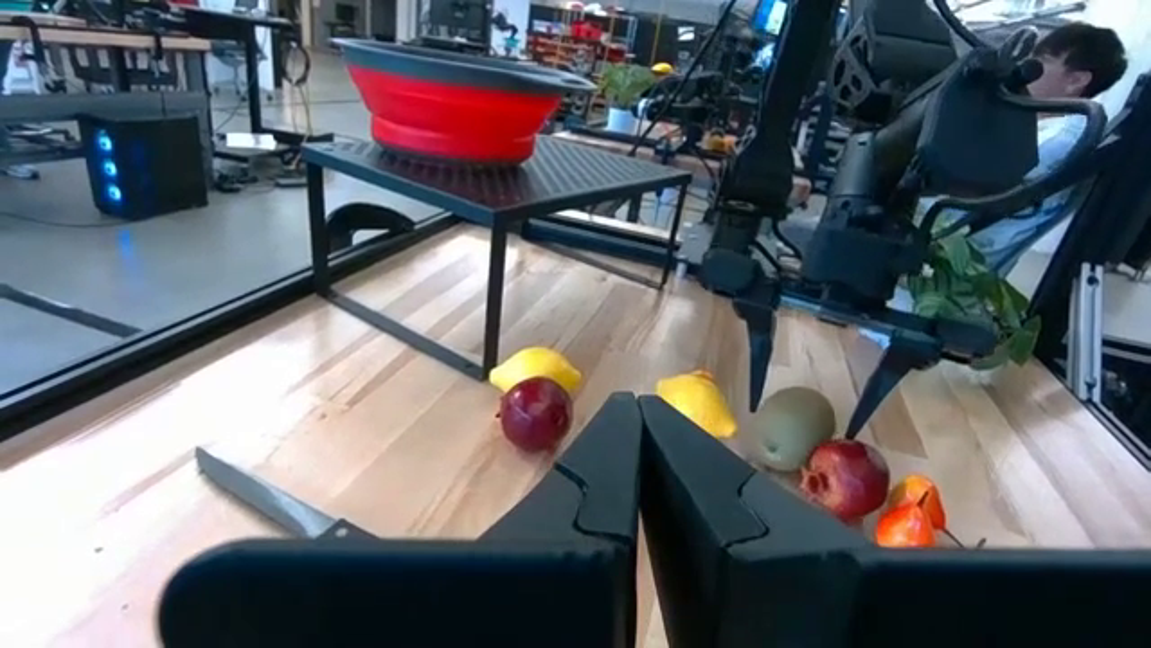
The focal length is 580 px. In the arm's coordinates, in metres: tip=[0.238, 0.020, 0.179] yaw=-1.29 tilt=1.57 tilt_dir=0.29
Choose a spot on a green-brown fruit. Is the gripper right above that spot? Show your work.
Green-brown fruit: at (790, 429)
Where the gripper would land: below the image
Offset right in the image ~ 0.152 m
Offset up in the image ~ 0.246 m
Image right, in the arm's axes = (cos(yaw), sin(yaw)) = (cos(-1.29), sin(-1.29)) = (0.277, -0.961)
Image up, in the arm's axes = (-sin(yaw), cos(yaw)) = (0.961, 0.277)
Move = offset right * image right + offset up * image up = 0.152 * (0.277, -0.961) + 0.246 * (0.961, 0.277) = (0.279, -0.078) m
Target = tip + move = (0.238, 0.020) + (0.279, -0.078) = (0.517, -0.058) m
Length of the move = sqrt(0.279**2 + (-0.078)**2) = 0.290 m
Lined up (within 0.02 m)? 0.290 >= 0.02, so no
